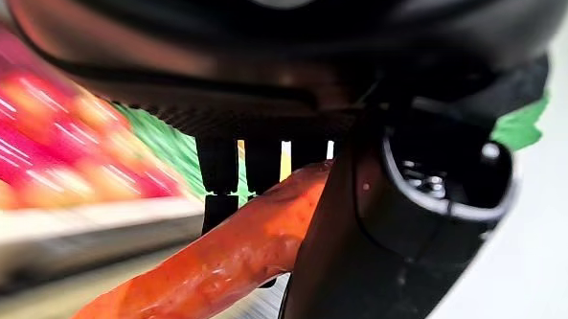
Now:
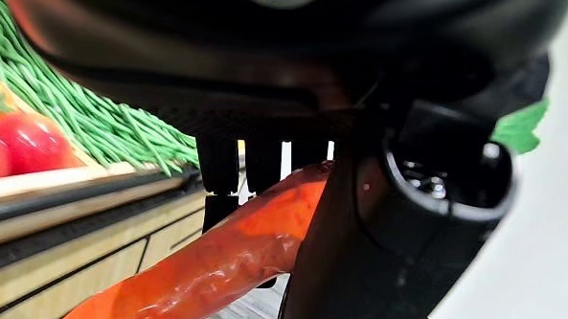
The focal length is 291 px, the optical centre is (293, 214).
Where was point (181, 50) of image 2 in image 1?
on the gripper
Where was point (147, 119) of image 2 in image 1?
hidden
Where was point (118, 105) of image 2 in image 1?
hidden
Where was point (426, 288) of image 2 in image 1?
on the gripper
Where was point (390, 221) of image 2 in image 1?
on the gripper
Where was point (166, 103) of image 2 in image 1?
on the gripper
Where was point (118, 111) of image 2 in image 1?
hidden
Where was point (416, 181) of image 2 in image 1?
on the gripper
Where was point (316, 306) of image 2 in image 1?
on the gripper
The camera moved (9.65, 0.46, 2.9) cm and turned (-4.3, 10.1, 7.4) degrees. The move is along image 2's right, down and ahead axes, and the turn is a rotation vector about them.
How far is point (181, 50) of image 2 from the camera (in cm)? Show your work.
Same point in image 1: it moves with the camera, so can't triangulate
Estimated depth ≈ 4.8 cm
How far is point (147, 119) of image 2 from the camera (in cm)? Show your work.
Same point in image 1: hidden, so can't triangulate
Estimated depth ≈ 50.2 cm
